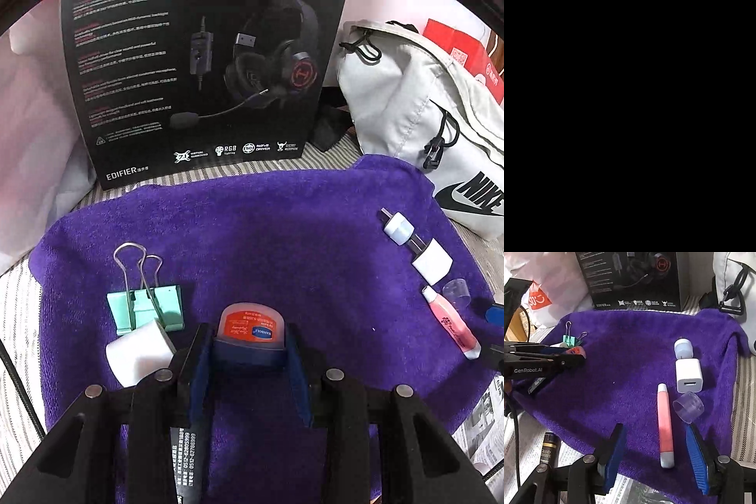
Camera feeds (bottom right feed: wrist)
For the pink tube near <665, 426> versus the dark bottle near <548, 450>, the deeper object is the dark bottle.
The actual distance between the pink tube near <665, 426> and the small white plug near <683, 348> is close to 9.8 cm.
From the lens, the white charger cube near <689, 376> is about 15.4 cm away.
